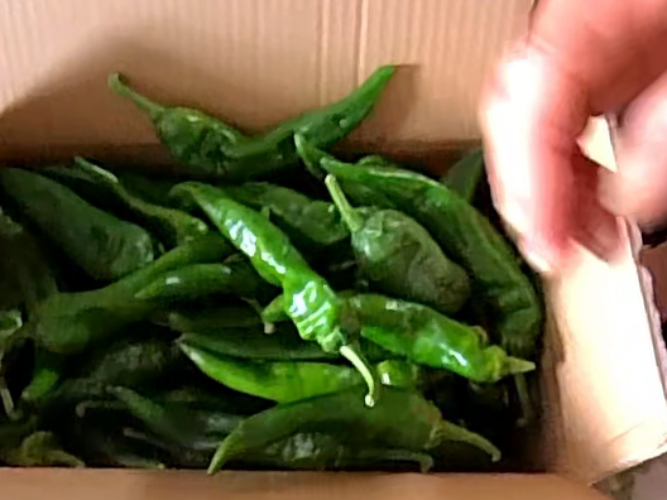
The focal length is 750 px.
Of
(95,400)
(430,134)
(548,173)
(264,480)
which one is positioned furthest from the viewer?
(430,134)

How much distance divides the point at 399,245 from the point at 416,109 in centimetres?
10.1

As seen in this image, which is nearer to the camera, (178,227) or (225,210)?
(225,210)

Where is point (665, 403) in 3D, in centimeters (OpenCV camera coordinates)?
(11.0, 5.2, 27.2)

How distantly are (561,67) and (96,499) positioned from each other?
0.721 feet

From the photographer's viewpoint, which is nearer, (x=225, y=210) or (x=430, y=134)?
(x=225, y=210)

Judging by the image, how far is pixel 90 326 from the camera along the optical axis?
0.347m

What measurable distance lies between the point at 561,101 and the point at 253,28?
212 millimetres

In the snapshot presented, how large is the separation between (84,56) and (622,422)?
0.297m

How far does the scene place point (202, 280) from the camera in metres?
0.334

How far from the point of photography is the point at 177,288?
32.9 cm

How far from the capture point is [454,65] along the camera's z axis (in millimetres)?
402

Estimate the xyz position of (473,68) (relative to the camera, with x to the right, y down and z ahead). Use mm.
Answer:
(70, -94, 404)

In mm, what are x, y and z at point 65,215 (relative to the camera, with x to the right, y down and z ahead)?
(-141, -18, 377)

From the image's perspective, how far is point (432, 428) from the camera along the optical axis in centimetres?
32.5

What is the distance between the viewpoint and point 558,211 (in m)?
0.211

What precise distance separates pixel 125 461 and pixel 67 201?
0.138 meters

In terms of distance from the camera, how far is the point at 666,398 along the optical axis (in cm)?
27.2

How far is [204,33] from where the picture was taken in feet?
1.230

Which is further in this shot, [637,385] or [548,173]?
[637,385]

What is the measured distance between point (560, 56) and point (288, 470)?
0.213 metres

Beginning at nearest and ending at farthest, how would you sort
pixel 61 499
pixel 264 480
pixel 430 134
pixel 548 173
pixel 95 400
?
pixel 548 173, pixel 61 499, pixel 264 480, pixel 95 400, pixel 430 134

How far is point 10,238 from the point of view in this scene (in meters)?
0.379
